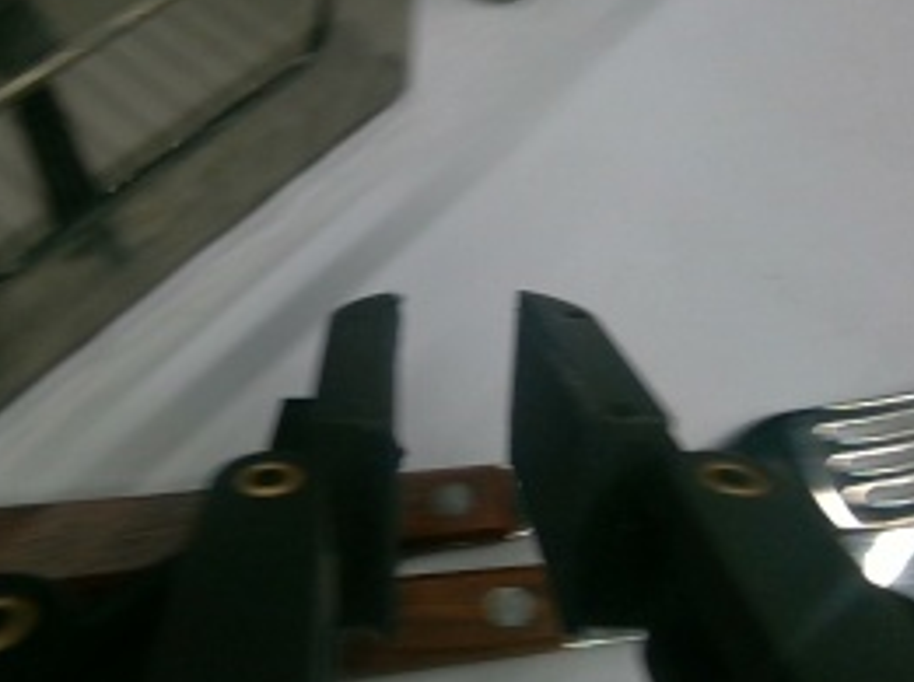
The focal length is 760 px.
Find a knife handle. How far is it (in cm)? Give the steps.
Location: (478, 613)
Edges: (442, 576), (453, 662)
Size in the image = sqrt((453 - 442)^2 + (662 - 576)^2) = 87 px
Physical size ≈ 1.3 cm
Depth = focal length * physical size / size in the image = 760 * 1.3 / 87 = 11.4 cm
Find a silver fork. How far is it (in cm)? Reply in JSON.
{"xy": [898, 456], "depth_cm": 14.9}
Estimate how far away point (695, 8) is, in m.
0.21
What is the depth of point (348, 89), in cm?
17.4
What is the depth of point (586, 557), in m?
0.07
